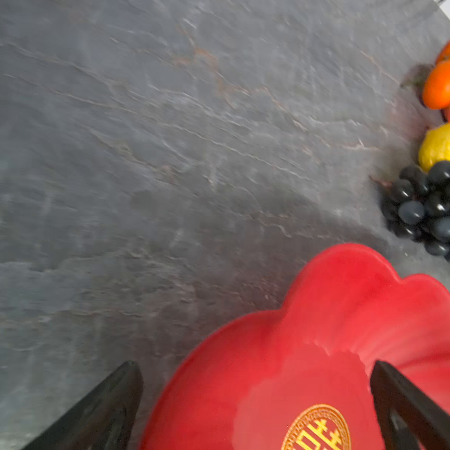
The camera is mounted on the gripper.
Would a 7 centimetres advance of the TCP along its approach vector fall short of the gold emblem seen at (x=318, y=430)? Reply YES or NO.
NO

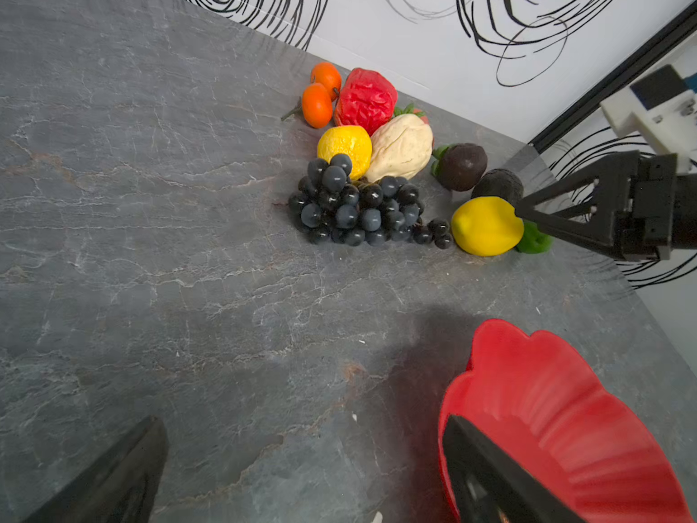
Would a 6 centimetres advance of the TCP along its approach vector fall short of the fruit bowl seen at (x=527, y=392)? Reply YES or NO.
YES

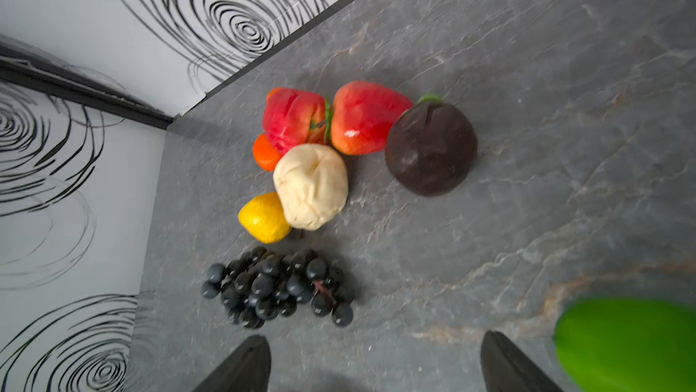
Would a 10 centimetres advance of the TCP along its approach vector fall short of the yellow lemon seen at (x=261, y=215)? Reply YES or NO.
YES

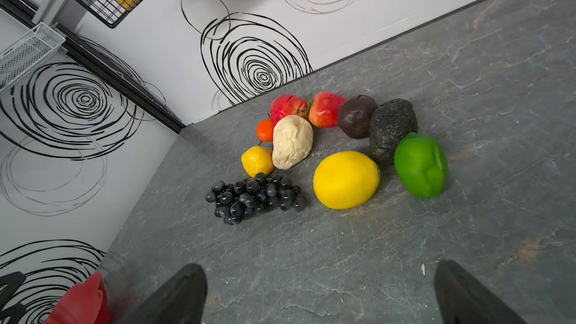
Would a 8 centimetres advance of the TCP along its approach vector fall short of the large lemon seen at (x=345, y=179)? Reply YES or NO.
YES

